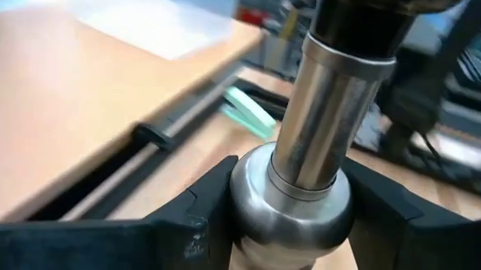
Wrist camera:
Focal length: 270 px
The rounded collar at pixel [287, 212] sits 3.5 centimetres from the gripper's fingertips.
